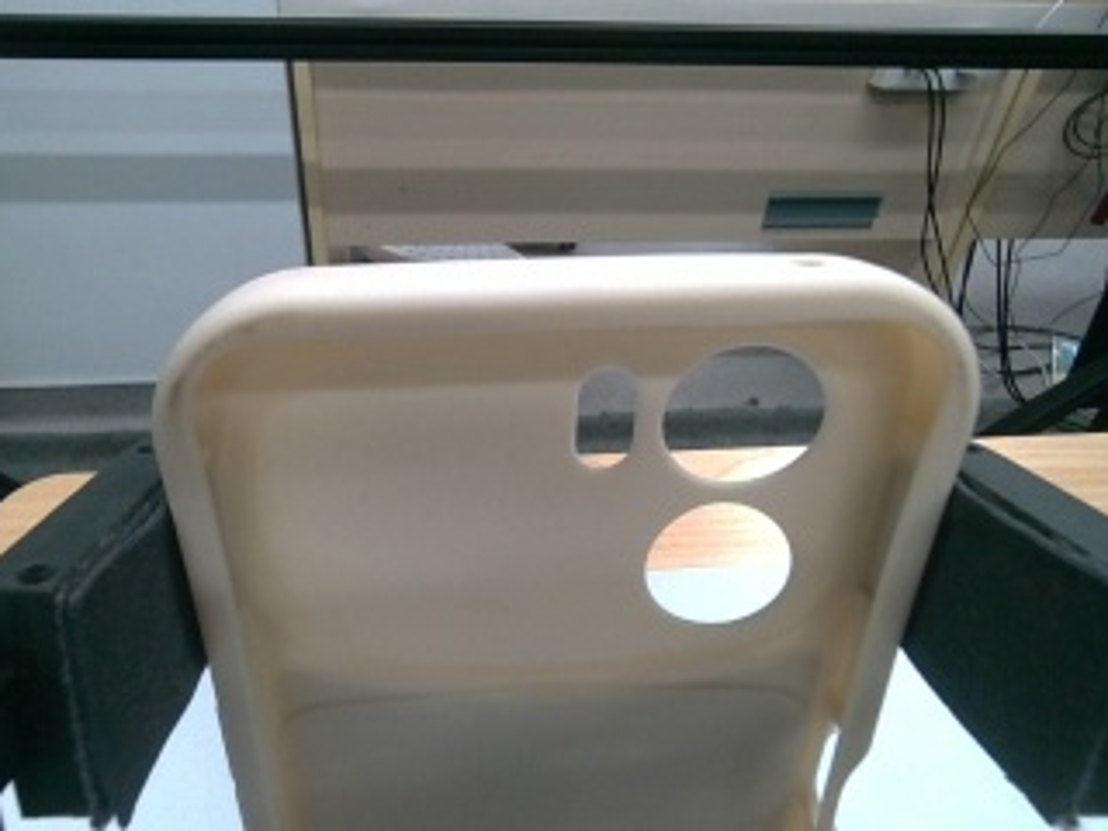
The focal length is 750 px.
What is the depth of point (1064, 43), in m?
0.888
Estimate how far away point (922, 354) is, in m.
0.071
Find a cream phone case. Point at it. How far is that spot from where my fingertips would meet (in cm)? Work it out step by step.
Where the fingertips would meet: at (533, 463), depth ~ 11.4 cm
Cream phone case: at (566, 573), depth ~ 8.2 cm
Ahead = object depth - fingertip depth = 8.2 - 11.4 = -3.2 cm
Right of the fingertips ~ 0.1 cm
Down from the fingertips ~ 1.0 cm
Straight-line distance = sqrt(ahead**2 + right**2 + down**2) = sqrt((-3.2)**2 + 0.1**2 + 1.0**2) = 3.4 cm
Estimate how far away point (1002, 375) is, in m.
1.575
